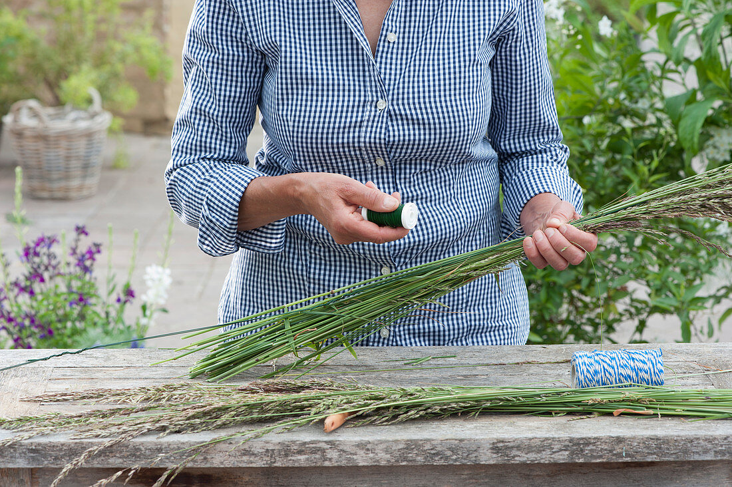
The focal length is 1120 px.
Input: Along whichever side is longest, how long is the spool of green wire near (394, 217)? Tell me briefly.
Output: Roughly 0.2ft.
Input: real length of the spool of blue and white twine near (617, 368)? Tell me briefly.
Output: 0.3ft end to end.
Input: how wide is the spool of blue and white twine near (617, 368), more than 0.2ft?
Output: Nope.
